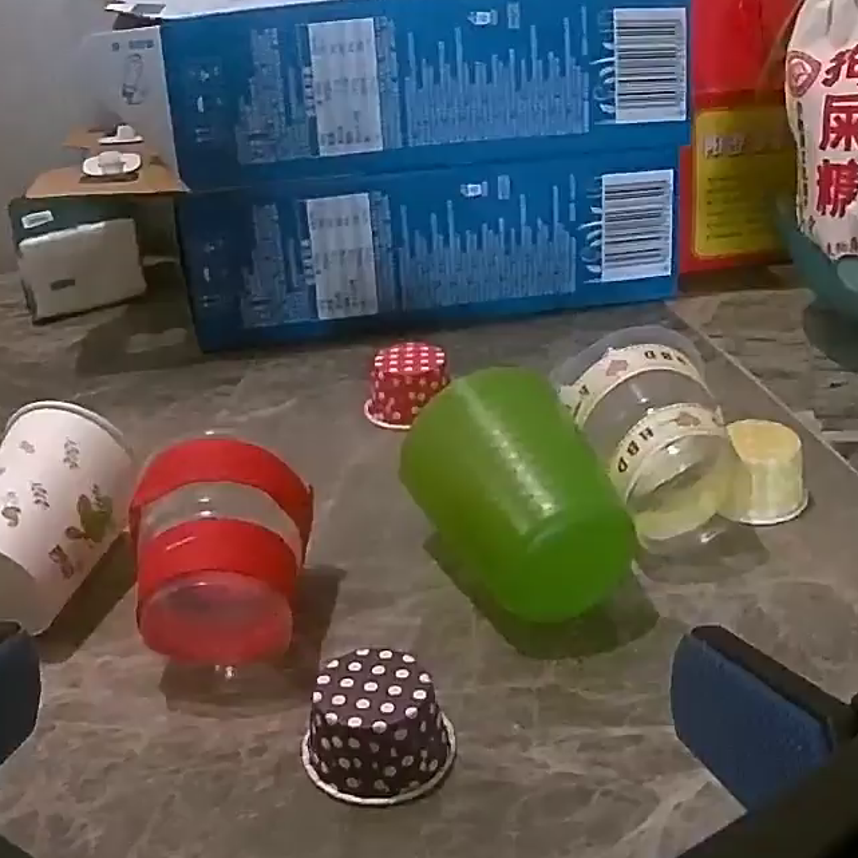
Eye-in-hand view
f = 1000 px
Would a rightward swipe starting at the dark dotted paper cup @ 380,744, as seen by the camera, head toward the white paper cup @ 46,516?
Answer: no
If the white paper cup @ 46,516 is tapped gently on its left side as the camera sees it, so it shifts a bit, are the dark dotted paper cup @ 380,744 and the white paper cup @ 46,516 further apart or closer together afterwards?
Answer: closer together
Reading the photo as a north-up map, which of the dark dotted paper cup @ 380,744 or the white paper cup @ 46,516 would you reach first when walking in from its southern edge?
Answer: the dark dotted paper cup
